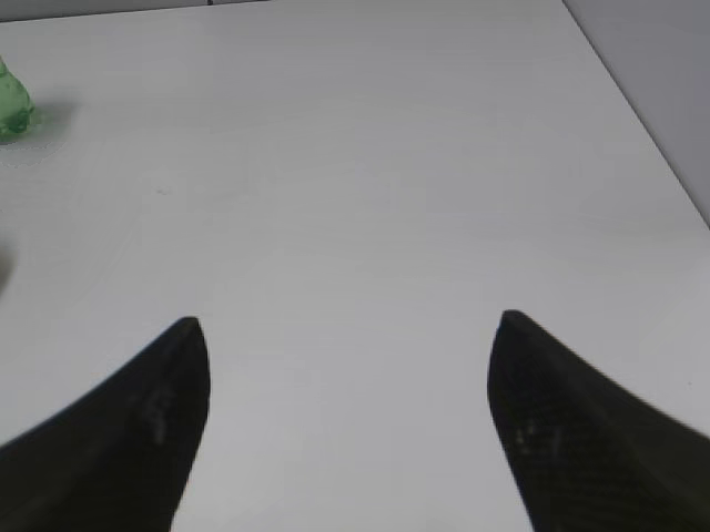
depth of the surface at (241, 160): 46 cm
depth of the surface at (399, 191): 43 cm
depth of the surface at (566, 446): 9 cm
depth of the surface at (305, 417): 32 cm
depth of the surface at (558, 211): 42 cm
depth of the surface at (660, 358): 34 cm
